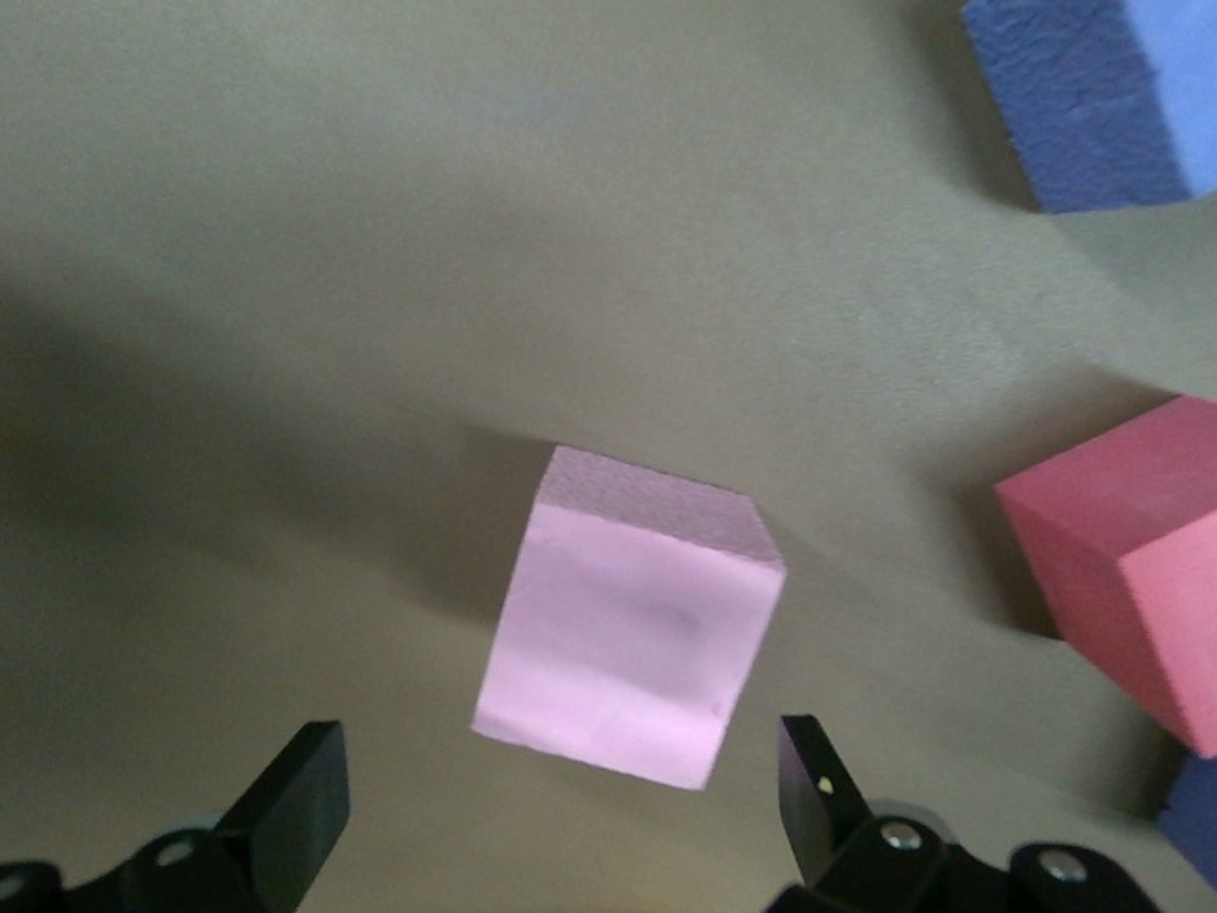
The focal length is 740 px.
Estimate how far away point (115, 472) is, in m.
0.226
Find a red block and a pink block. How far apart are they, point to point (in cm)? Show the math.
Red block: pixel (1124, 569), depth ≈ 16.7 cm
Pink block: pixel (632, 641), depth ≈ 17.0 cm
Difference across the image ≈ 11.4 cm
Depth difference = 17.0 - 16.7 = 0.3 cm
Total distance = √(difference across the image² + depth difference²) = √(11.4² + 0.3²) = 11.4 cm
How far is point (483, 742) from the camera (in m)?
0.247
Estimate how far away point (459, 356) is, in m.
0.214
